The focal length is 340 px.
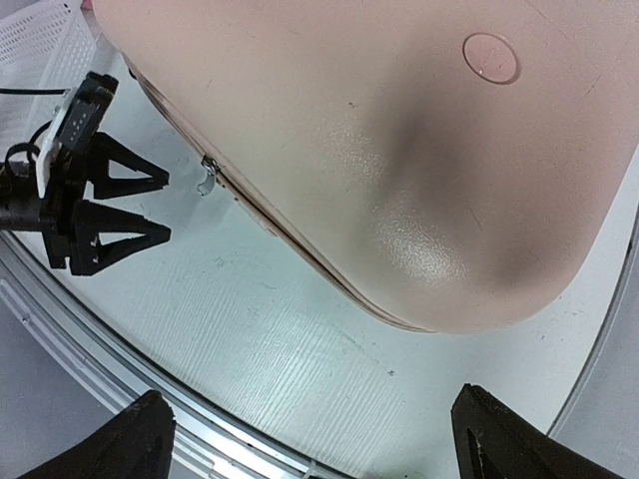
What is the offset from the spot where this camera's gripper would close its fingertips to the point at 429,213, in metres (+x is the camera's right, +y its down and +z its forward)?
(0.046, -0.062, 0.037)

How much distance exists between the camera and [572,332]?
1.018ft

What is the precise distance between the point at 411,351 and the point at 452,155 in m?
0.255

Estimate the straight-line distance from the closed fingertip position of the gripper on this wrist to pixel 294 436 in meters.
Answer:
0.285

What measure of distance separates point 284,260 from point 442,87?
0.835 ft

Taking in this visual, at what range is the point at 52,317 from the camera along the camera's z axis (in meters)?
0.357

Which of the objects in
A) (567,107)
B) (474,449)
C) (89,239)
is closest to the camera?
(474,449)

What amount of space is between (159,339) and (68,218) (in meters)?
0.189

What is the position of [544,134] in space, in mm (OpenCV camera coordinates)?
(99, -45, 118)

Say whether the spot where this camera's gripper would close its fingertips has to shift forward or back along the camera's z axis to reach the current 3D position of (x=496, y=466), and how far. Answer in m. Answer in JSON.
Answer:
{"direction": "back", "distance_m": 0.025}

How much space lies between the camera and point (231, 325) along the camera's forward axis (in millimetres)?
347

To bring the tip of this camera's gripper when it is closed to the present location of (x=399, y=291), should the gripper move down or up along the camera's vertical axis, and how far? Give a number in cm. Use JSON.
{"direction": "up", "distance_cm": 2.8}

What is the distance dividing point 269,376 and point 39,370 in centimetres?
34.0

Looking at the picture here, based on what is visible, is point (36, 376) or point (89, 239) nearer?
point (89, 239)

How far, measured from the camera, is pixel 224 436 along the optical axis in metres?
0.327

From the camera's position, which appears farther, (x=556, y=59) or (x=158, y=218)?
(x=158, y=218)

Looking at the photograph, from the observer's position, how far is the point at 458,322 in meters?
0.145

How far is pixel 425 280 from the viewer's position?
140 mm

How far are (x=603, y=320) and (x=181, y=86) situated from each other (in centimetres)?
48.5

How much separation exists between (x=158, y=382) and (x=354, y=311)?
0.234m

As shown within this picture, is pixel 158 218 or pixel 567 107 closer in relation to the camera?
pixel 567 107

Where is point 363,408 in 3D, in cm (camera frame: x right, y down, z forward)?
(5.4, 17.5, 32.6)

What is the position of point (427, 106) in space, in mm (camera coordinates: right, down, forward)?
(46, -54, 124)

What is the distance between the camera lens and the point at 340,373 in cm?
33.2

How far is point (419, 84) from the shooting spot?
0.124 metres

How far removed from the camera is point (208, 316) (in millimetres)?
350

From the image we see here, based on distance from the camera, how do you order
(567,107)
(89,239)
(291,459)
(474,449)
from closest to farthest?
(474,449)
(567,107)
(89,239)
(291,459)
